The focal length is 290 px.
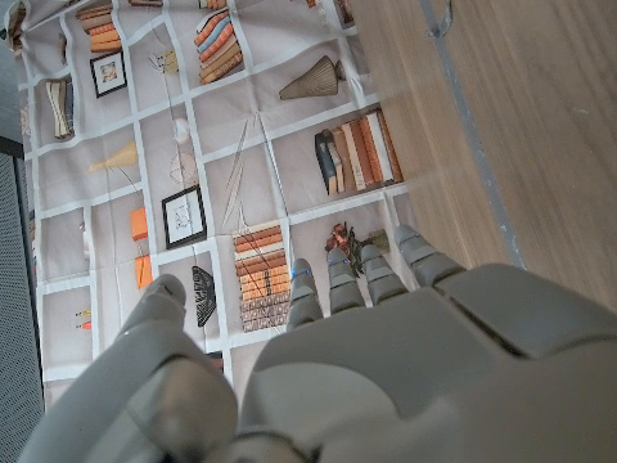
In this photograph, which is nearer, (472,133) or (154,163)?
(472,133)

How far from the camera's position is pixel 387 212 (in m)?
0.53

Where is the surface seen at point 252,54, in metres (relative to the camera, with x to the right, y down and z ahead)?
(-0.124, -0.354, 0.628)

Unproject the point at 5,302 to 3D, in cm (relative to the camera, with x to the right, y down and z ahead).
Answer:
(-120.3, 26.1, 106.4)

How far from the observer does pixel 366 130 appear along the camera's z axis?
0.56 meters

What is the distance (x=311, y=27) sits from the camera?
1.999 ft

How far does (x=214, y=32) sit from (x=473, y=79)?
616 millimetres

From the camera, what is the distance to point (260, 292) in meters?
0.54

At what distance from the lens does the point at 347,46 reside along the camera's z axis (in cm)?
58.7

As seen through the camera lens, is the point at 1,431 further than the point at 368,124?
Yes

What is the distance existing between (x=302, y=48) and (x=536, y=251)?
22.04 inches

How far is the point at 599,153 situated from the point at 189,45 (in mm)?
757

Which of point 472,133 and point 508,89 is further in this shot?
point 472,133

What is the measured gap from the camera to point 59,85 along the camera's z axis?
721mm

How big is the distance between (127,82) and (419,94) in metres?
0.68

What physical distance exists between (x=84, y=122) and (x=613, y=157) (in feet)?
3.00

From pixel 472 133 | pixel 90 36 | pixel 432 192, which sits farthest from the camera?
pixel 90 36

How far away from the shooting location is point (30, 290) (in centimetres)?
116.2

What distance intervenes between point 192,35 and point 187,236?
1.422 ft

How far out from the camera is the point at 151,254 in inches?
23.46

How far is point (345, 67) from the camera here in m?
0.58

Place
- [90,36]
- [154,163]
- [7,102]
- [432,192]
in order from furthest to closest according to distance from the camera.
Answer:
1. [7,102]
2. [90,36]
3. [154,163]
4. [432,192]

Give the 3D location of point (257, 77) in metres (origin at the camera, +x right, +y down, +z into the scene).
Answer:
(-0.111, -0.303, 0.618)
